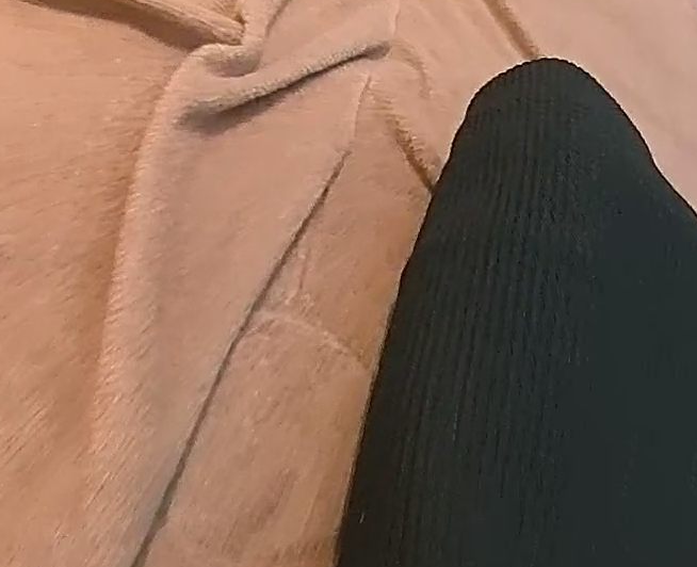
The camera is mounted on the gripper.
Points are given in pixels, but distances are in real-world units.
The distance of the point at column 274, row 225 from the point at column 349, row 502 is about six centimetres.
The distance from the camera to the point at column 406, row 189 is seventeen centimetres.
Of the point at column 349, row 502 and the point at column 451, row 238, the camera is farther from the point at column 451, row 238.
From the viewpoint, the point at column 378, row 80 is farther than the point at column 293, row 420 by approximately six centimetres.
Straight-line distance, the point at column 451, row 238 to the point at column 378, row 80: seven centimetres.
The depth of the point at column 274, row 225 is fourteen centimetres.
In the real scene, the point at column 406, row 189 and the point at column 475, row 286 are separated by five centimetres, point to point.
